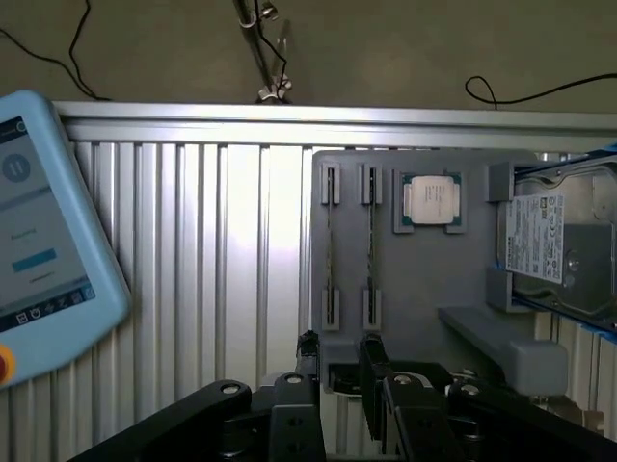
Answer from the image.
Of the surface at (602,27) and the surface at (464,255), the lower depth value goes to the surface at (464,255).
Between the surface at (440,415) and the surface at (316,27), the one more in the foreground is the surface at (440,415).
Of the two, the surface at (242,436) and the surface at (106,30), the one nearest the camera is the surface at (242,436).
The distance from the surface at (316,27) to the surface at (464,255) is 104.7 centimetres.
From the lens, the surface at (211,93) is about 117.9 centimetres away.
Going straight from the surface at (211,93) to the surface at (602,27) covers 122.1 centimetres.
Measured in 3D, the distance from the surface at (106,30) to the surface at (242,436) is 142.6 centimetres.
